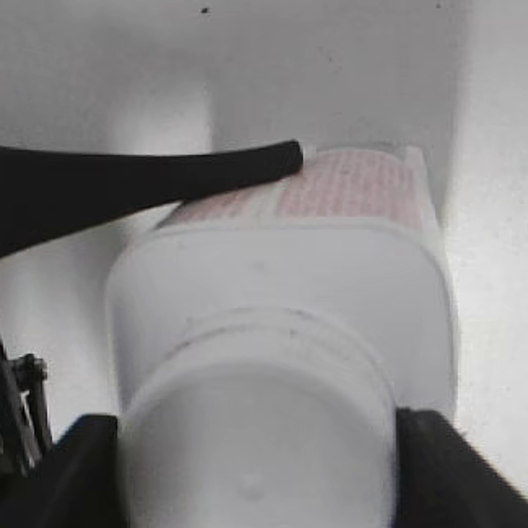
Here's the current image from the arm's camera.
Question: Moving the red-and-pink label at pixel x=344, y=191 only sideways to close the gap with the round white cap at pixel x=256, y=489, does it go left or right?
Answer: left

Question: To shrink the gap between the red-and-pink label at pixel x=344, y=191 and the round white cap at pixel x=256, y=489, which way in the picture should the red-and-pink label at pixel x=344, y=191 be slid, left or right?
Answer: left

